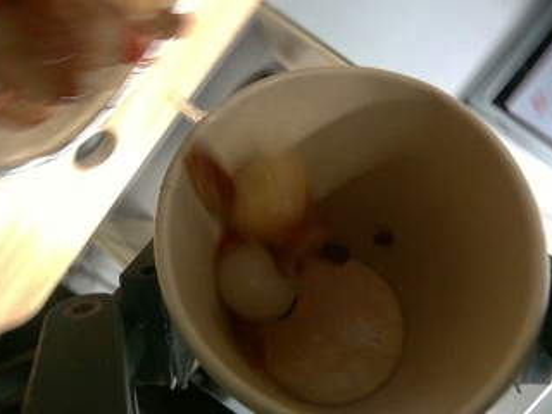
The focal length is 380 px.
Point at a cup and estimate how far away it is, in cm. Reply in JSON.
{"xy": [451, 199], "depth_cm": 9.3}
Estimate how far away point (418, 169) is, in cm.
9.9
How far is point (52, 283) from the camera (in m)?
0.459
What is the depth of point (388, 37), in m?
1.391
